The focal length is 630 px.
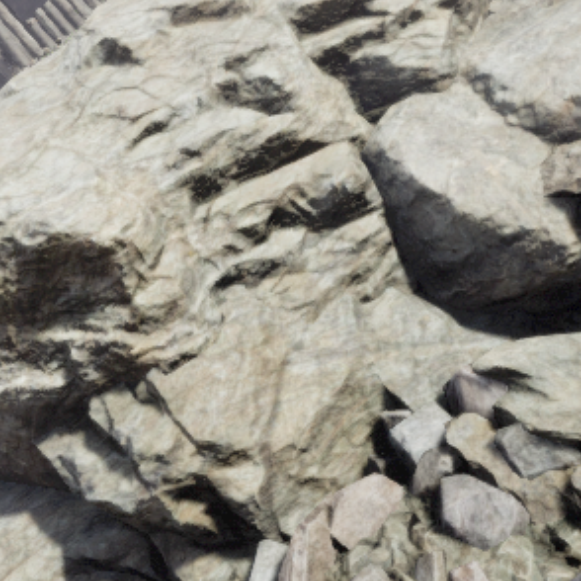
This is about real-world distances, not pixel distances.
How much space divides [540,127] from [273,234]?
3502 millimetres

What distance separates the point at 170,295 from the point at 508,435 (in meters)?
3.75

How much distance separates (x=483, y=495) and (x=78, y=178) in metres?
5.30

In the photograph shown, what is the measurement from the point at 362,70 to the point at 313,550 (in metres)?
6.30

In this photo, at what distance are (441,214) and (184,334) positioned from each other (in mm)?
3386

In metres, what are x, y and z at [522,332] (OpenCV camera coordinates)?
(2.78, 0.49, 7.78)

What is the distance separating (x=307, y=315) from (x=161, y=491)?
2571mm

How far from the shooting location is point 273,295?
25.5 ft

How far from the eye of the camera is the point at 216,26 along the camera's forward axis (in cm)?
842

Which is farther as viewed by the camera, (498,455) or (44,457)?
(44,457)

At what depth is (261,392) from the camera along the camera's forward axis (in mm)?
7025

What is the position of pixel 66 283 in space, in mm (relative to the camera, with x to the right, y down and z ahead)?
(-2549, -92, 7056)

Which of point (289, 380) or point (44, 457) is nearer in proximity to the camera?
point (289, 380)

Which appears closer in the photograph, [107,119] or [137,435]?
[137,435]

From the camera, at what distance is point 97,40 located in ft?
27.9

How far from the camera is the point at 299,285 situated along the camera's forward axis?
7.85m

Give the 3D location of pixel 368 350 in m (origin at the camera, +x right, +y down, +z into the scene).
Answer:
(0.90, 0.69, 7.54)

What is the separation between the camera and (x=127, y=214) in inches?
275

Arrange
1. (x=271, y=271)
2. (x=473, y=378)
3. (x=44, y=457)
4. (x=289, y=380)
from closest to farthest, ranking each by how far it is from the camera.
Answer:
(x=473, y=378) < (x=289, y=380) < (x=271, y=271) < (x=44, y=457)

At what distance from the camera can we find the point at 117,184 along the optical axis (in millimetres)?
7395

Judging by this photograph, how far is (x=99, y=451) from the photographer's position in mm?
7534

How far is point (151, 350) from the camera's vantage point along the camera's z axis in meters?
6.99

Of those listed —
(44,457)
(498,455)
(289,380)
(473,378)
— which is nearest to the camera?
(498,455)
